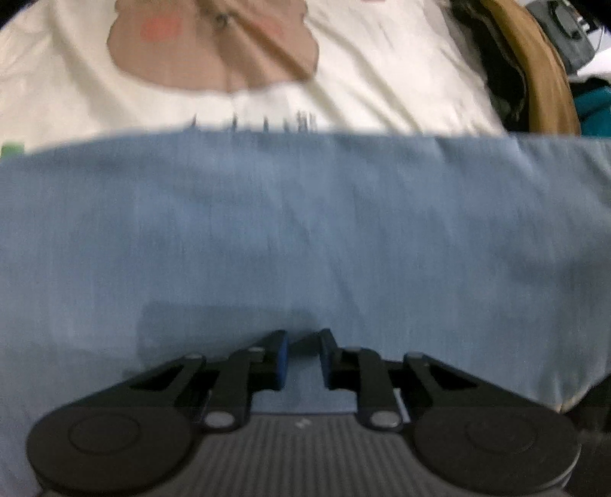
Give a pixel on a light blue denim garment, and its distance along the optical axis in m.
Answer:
[305, 229], 0.164 m

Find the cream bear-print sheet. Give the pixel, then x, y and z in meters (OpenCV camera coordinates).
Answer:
(382, 77), at (0.068, -0.167, 0.206)

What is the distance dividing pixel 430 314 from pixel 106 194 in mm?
216

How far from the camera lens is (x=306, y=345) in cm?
15.4

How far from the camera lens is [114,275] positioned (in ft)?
0.419

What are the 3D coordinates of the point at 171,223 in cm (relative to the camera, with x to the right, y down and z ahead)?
(-7.3, -2.2, 14.1)

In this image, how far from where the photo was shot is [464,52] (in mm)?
280

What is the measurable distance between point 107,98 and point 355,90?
191mm

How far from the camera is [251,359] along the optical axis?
95 mm

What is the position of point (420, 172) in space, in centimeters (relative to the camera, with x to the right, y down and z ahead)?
(8.6, -6.9, 19.1)

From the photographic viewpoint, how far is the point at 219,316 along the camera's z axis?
0.472 ft

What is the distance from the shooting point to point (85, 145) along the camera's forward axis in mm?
123

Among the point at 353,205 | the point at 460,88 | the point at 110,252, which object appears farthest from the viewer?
the point at 460,88

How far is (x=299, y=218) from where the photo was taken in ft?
0.536

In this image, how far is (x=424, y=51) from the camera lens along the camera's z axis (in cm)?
24.6

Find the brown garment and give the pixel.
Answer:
(535, 69)

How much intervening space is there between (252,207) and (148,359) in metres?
0.103

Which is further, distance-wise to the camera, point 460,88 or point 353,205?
point 460,88

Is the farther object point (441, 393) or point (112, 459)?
point (441, 393)

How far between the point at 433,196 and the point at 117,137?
21.9 centimetres
